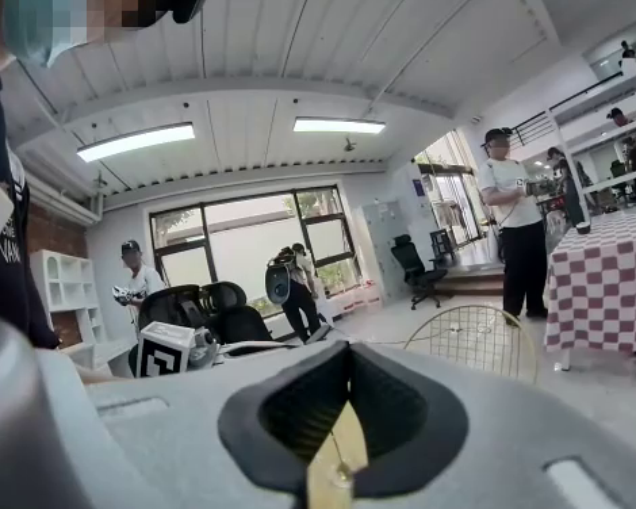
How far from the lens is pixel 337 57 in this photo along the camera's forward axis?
5.039 feet

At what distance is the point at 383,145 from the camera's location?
3640 millimetres

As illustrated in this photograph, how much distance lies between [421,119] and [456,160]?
2.694m

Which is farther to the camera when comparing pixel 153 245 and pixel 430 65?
pixel 153 245

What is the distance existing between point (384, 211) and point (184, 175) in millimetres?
3633

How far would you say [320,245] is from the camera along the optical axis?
4095mm

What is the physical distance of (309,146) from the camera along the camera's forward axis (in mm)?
3195

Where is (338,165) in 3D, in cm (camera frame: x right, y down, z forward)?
(41.1, -184.1, 399.8)

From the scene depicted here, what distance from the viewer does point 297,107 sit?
7.248 ft

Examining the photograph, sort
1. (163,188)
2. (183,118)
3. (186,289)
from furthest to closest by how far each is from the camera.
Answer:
(163,188), (183,118), (186,289)

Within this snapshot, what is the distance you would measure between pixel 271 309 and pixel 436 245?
3.748 metres

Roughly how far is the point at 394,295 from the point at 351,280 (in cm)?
97.5

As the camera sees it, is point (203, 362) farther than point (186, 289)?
No

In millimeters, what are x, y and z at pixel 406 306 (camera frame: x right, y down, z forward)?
(1450, 884, 3155)

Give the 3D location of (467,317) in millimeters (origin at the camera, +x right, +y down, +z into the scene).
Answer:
(1794, 804, 2066)

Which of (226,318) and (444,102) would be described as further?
(444,102)

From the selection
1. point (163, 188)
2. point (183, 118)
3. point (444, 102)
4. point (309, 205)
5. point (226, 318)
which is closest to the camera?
point (226, 318)

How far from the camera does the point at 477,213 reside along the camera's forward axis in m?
4.760

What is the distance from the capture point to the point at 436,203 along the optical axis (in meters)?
4.589

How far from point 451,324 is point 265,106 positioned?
3.367 meters

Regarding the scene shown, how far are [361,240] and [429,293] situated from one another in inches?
62.42

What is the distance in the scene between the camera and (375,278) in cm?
372.3

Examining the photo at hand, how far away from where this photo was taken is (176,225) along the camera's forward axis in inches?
131.94
